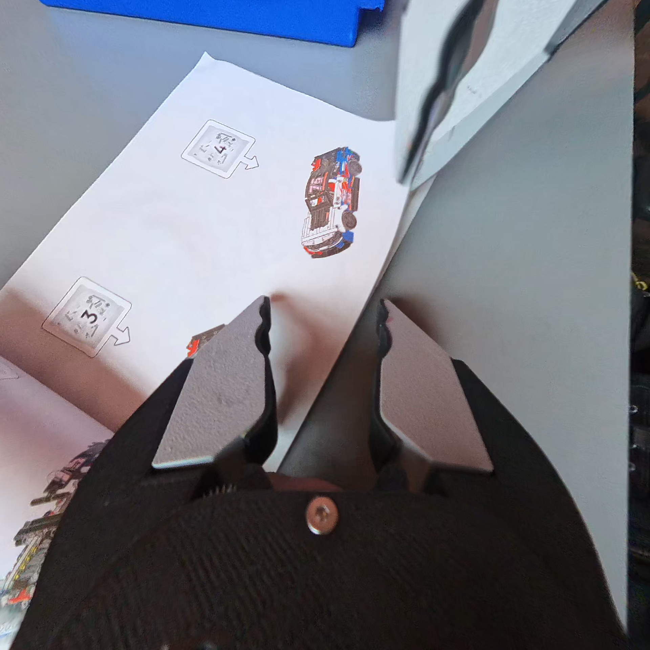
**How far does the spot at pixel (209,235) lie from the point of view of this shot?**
Roughly 169 millimetres

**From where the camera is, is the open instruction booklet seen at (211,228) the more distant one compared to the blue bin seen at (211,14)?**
No

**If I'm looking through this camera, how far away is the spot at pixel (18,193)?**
Roughly 182 millimetres

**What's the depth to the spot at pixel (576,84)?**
Roughly 196 millimetres

